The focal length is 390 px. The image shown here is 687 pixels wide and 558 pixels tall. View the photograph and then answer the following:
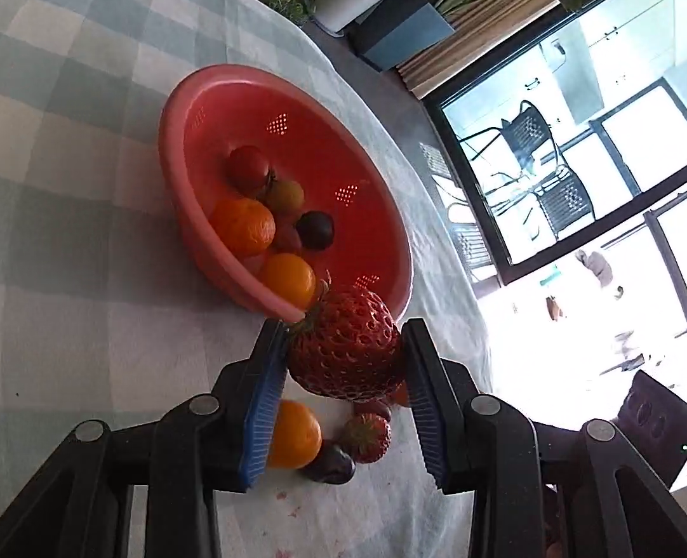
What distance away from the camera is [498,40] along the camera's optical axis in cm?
216.1

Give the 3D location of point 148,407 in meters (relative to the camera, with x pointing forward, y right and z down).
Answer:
(0.177, -0.099, 0.069)

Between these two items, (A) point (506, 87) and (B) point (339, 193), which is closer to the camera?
(B) point (339, 193)

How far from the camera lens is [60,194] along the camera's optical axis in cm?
17.5

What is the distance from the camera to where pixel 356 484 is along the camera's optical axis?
0.837ft

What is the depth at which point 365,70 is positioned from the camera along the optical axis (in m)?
2.084

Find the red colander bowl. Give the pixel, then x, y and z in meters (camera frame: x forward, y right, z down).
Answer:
(204, 123), at (0.235, -0.093, -0.101)

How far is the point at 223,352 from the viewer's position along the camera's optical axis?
22.5cm

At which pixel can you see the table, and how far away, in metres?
[7, 205], 0.148 metres

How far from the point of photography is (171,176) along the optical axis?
0.167 meters

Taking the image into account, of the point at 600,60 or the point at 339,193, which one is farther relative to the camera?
the point at 600,60

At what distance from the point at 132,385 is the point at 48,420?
0.051 metres

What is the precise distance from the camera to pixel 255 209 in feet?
0.780

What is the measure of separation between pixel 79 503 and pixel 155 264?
0.181 meters

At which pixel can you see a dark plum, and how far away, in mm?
(331, 469), 219 mm

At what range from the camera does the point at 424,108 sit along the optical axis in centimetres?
261.1

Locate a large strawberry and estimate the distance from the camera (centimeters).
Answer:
[345,352], 11.3 centimeters

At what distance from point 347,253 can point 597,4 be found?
121.65 inches

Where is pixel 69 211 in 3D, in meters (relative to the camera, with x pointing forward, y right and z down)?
(0.177, -0.152, -0.032)

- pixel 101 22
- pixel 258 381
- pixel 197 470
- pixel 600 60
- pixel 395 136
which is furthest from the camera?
pixel 600 60

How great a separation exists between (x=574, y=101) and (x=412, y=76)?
1.263 meters

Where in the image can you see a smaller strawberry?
(367, 437)
